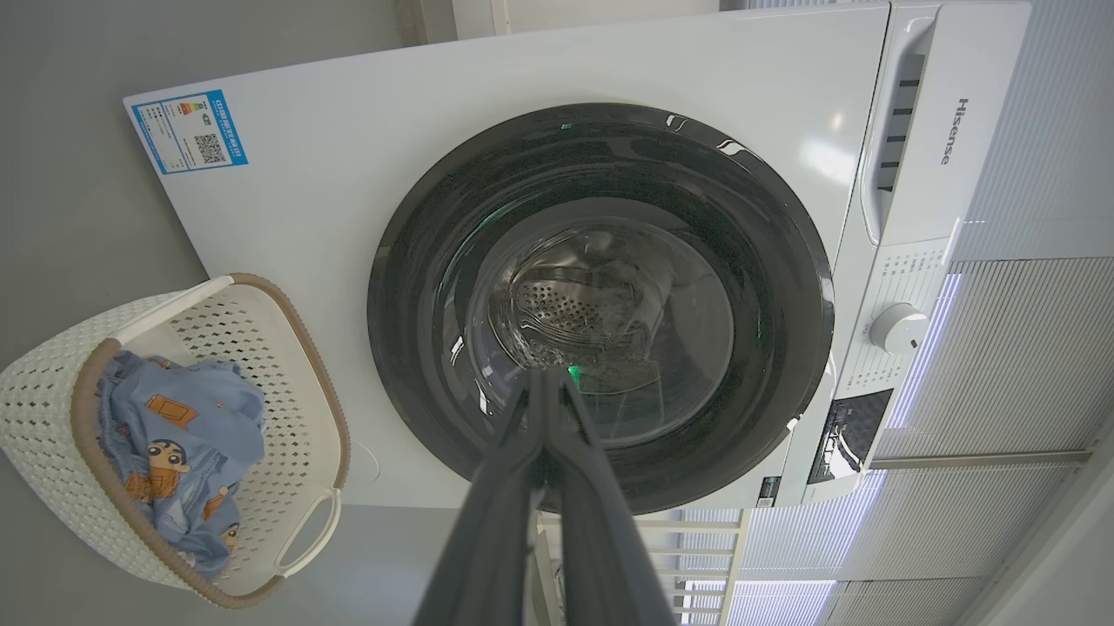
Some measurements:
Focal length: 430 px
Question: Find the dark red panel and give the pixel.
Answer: I can't see the dark red panel here.

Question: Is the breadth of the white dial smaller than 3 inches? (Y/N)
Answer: Y.

